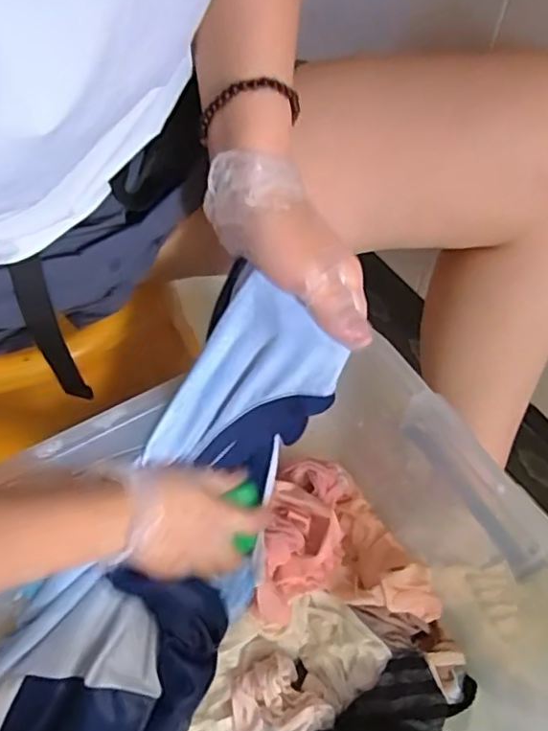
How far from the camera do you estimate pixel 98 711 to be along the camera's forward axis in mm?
474

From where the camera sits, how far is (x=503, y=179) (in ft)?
1.32

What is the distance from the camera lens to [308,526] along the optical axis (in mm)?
552

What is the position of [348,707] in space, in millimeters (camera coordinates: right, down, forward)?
(63, 291, 500)

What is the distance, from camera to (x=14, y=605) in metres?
0.51

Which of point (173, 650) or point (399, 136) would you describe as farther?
point (173, 650)

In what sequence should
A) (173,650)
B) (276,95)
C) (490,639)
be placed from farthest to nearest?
(490,639), (173,650), (276,95)

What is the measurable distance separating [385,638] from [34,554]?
0.32 metres

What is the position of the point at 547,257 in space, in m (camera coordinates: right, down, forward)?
(0.187, -0.073, 0.418)

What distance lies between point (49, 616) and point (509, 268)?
453mm

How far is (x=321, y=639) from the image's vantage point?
54.0 cm

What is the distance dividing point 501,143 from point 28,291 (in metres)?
0.32

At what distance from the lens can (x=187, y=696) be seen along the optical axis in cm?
47.7

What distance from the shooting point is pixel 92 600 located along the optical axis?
0.49 m

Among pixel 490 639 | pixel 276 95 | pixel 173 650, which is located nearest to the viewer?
pixel 276 95

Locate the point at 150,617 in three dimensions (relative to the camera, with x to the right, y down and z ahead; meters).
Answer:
(-0.104, 0.214, 0.508)

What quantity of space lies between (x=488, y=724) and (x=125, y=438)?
395mm

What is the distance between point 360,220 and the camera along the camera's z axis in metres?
0.42

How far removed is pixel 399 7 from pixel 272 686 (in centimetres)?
57.6

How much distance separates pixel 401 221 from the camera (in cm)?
42.4

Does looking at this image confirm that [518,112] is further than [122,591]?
No

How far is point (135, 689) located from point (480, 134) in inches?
19.17

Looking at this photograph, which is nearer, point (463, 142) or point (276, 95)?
point (276, 95)
